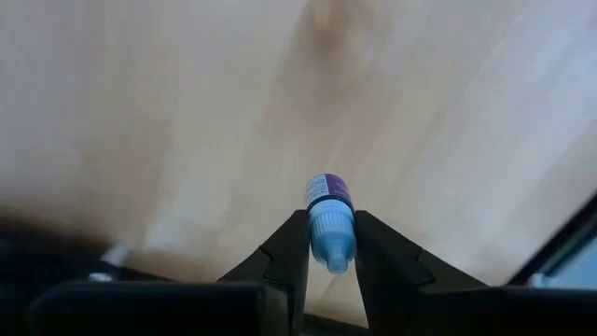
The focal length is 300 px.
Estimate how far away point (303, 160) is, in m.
0.183
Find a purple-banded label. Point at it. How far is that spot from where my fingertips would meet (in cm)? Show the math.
Where the fingertips would meet: at (329, 224), depth ~ 11.0 cm
Purple-banded label: at (337, 188), depth ~ 11.2 cm
Forward = object depth - fingertip depth = 11.2 - 11.0 = 0.2 cm
Right of the fingertips ~ 0.3 cm
Down from the fingertips ~ -1.3 cm
Total distance = sqrt(forward**2 + right**2 + down**2) = sqrt(0.2**2 + 0.3**2 + (-1.3)**2) = 1.3 cm
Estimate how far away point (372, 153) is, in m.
0.184
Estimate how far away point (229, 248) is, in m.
0.212
